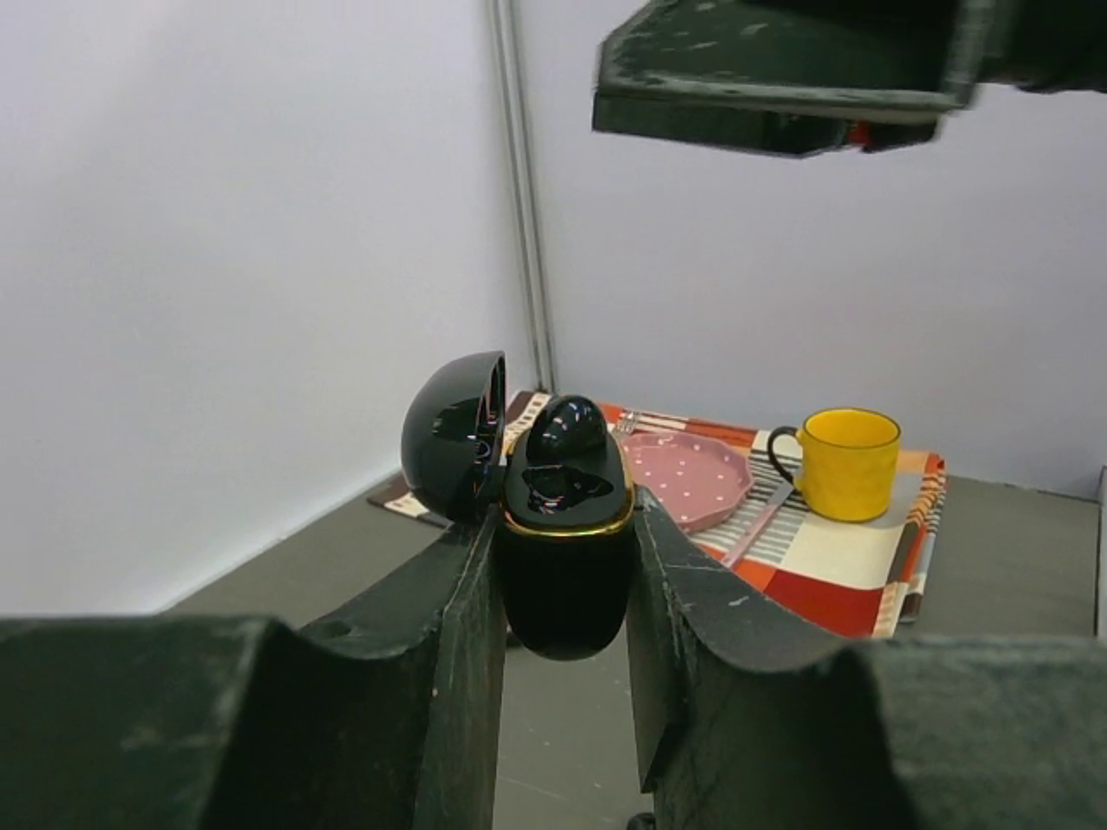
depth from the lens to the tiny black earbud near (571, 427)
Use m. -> I'd estimate 0.134 m.
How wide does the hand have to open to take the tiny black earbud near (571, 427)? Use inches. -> roughly 0.6 in
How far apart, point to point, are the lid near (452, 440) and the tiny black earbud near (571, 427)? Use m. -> It comes to 0.029 m.
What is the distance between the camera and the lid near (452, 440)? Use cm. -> It's 11.5 cm away.
